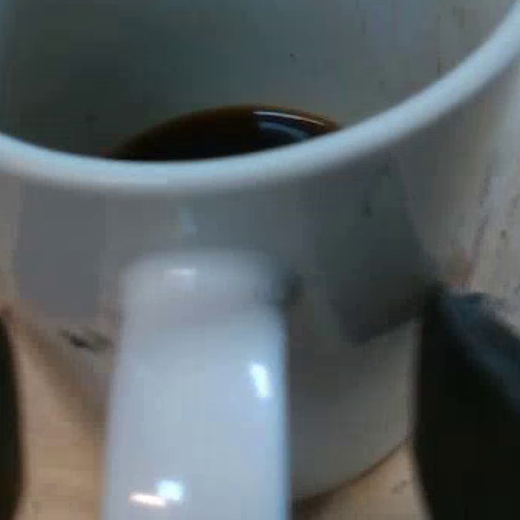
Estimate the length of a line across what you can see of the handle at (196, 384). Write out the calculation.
Actual size ≈ 1.7 cm
Edges: (112, 384), (283, 385)
Size in the image = √((283 − 112)² + (385 − 384)²) = 171 px
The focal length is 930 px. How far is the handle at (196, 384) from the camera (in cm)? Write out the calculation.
Depth = focal length × actual size ÷ size in the image = 930 × 1.7 ÷ 171 = 9.2 cm
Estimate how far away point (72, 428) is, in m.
0.174
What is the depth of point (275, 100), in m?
0.181
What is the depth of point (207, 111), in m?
0.185
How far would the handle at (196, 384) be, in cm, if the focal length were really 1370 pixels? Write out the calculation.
Depth = focal length × actual size ÷ size in the image = 1370 × 1.7 ÷ 171 = 13.6 cm
